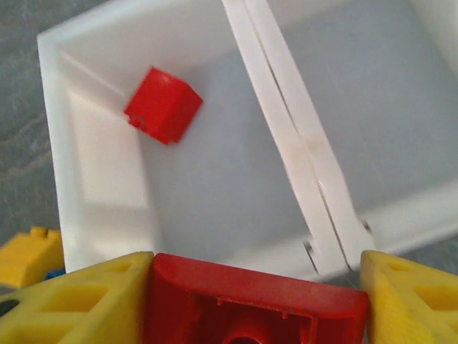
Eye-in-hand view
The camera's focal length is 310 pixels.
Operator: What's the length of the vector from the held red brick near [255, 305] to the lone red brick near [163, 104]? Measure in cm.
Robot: 16.2 centimetres
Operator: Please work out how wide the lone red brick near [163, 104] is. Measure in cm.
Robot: 4.2 centimetres
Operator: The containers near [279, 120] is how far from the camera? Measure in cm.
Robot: 13.7 centimetres
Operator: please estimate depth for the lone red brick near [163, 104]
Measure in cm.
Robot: 20.5 centimetres
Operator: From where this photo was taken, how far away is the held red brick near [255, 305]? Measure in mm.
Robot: 70 millimetres
